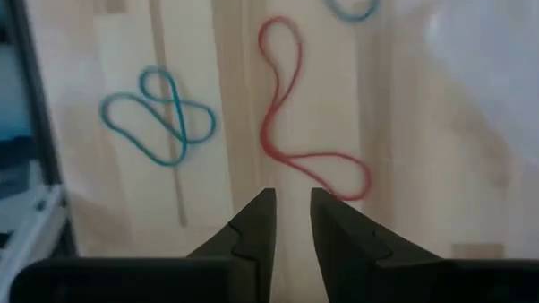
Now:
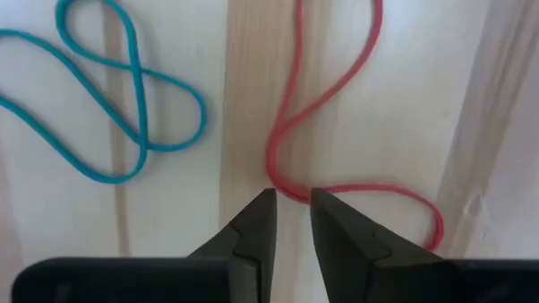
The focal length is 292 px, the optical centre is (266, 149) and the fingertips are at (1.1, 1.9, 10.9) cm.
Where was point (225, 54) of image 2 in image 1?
[219, 85]
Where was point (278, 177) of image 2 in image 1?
[269, 148]
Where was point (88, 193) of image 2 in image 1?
[158, 173]
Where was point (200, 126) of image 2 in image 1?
[212, 127]
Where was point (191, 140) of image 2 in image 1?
[208, 135]
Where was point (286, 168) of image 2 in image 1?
[273, 142]
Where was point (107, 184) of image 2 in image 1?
[168, 167]
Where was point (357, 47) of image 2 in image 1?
[292, 70]
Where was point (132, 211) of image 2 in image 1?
[182, 181]
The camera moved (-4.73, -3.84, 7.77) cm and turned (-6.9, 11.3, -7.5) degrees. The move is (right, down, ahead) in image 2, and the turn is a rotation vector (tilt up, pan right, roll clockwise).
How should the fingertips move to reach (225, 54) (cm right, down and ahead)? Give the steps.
Match in image 1: (219, 85)
Lens distortion: small
Without the rotation = (219, 85) rotated by (6.9, -11.3, 7.5) degrees = (167, 32)
Parallax in x = 167 - 225 = -58 px
Pixels from centre = 167 - 266 = -99 px
Depth = (focal length * move right - pixels from centre * move ahead) / parallax = (292 * (-4.73) - (-99) * 7.77) / (-58) = (-1381.16 - (-769.23)) / (-58) = -611.93 / (-58) = 10.6 cm
Right of the camera = (x - centre x) * depth / focal length = (225 - 266) * 10.6 / 292 = -1.5 cm
Down from the camera = (y - centre y) * depth / focal length = (54 - 149) * 10.6 / 292 = -3.4 cm
From the fingertips = (right, down, depth) - fingertips = (-1.5, -3.4, 10.6) - (1.1, 1.9, 10.9) = (-2.6, -5.3, -0.3) cm
Between the fingers? no
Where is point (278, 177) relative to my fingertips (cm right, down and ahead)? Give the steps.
Match in image 1: (269, 148)
Lens distortion: small
Without the rotation = (269, 148) rotated by (6.9, -11.3, 7.5) degrees = (213, 109)
Parallax in y = 109 - 177 = -68 px
Pixels from centre = 109 - 149 = -40 px
Depth = (focal length * move down - pixels from centre * move ahead) / parallax = (292 * (-3.84) - (-40) * 7.77) / (-68) = (-1121.28 - (-310.8)) / (-68) = -810.48 / (-68) = 11.9 cm
Right of the camera = (x - centre x) * depth / focal length = (278 - 266) * 11.9 / 292 = 0.5 cm
Down from the camera = (y - centre y) * depth / focal length = (177 - 149) * 11.9 / 292 = 1.1 cm
From the fingertips = (right, down, depth) - fingertips = (0.5, 1.1, 11.9) - (1.1, 1.9, 10.9) = (-0.6, -0.8, 1.0) cm
Between the fingers? maybe
